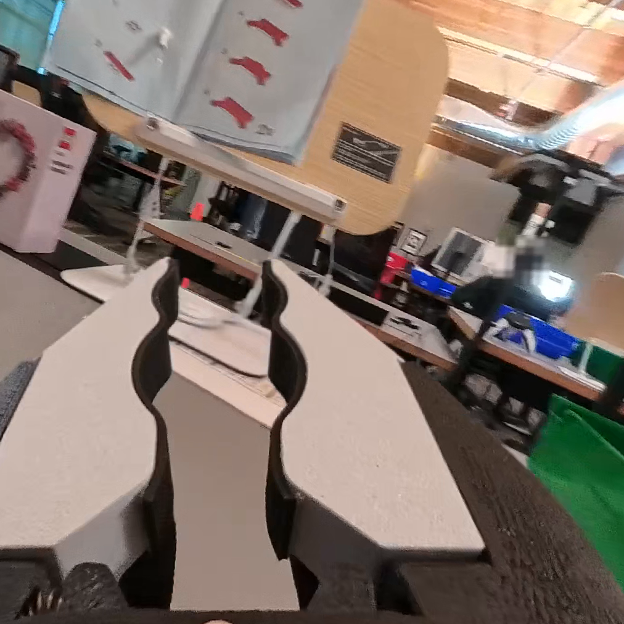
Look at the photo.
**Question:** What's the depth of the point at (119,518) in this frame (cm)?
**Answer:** 6.4 centimetres

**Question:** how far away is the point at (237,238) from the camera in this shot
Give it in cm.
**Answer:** 232.8 centimetres

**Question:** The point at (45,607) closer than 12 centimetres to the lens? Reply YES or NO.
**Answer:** YES

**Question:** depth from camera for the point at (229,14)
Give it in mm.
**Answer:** 446 millimetres

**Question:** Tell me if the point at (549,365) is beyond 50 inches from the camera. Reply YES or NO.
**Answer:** YES

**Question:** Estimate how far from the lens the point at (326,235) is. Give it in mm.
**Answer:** 3397 millimetres

